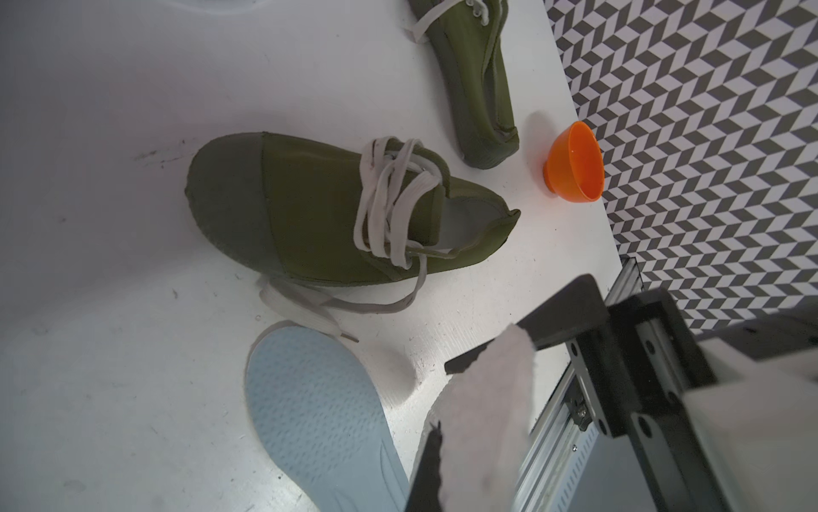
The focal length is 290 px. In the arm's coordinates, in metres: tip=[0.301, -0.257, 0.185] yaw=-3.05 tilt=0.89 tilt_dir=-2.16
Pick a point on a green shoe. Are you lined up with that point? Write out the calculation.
Green shoe: at (318, 212)
Spot straight below the gripper: (305, 372)
Offset right in the image: about -0.013 m (as if seen from straight overhead; perspective puts the point's pixel right of the landing spot)
Offset up in the image: about 0.097 m
Image right, in the arm's axes = (cos(yaw), sin(yaw)) = (cos(-3.05), sin(-3.05)) = (-0.996, -0.091)
Image up, in the arm's axes = (-sin(yaw), cos(yaw)) = (0.091, -0.996)
Move = offset right * image right + offset up * image up = -0.013 * (-0.996, -0.091) + 0.097 * (0.091, -0.996) = (0.022, -0.095) m
New position = tip + move = (0.301, -0.257) + (0.022, -0.095) = (0.323, -0.352) m
Distance to move = sqrt(0.022^2 + (-0.095)^2) = 0.098 m
Lined up (within 0.02 m)? 0.098 >= 0.02, so no
